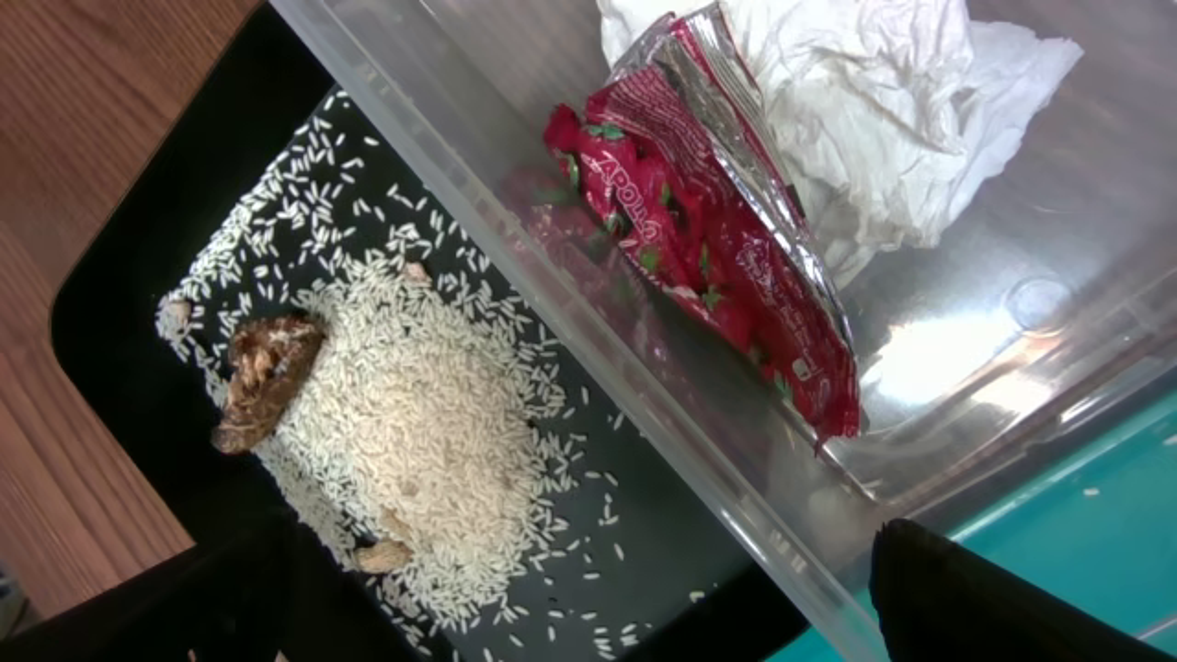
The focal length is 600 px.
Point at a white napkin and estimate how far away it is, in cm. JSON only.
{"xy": [905, 85], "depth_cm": 15.9}
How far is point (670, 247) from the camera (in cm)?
17.8
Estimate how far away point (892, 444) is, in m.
0.199
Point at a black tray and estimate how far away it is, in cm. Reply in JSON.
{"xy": [267, 83], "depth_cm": 22.3}
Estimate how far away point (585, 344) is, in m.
0.120
